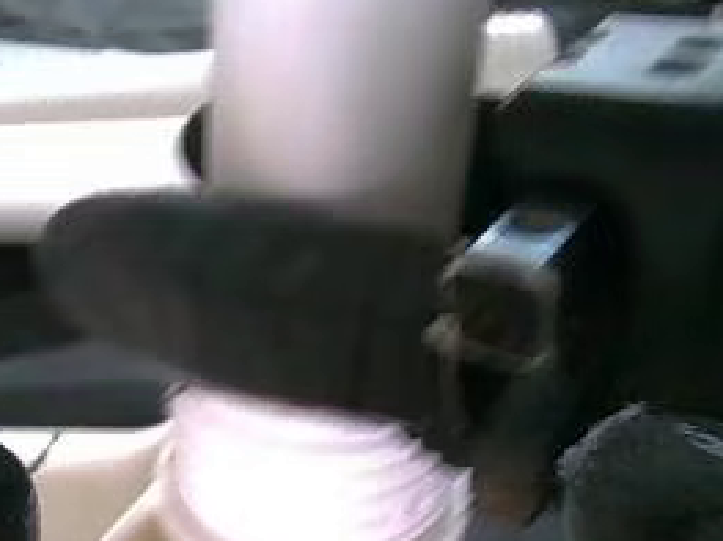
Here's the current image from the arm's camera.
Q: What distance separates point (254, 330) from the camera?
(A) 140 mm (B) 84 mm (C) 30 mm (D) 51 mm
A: A
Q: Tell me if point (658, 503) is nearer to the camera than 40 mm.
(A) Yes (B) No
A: B
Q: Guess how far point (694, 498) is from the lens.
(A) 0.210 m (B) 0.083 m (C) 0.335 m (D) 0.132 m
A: B
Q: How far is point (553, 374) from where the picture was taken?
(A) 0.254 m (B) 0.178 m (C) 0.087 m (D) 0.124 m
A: D
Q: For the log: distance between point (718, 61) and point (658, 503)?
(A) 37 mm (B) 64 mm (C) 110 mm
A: B
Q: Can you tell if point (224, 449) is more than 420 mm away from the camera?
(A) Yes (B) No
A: B
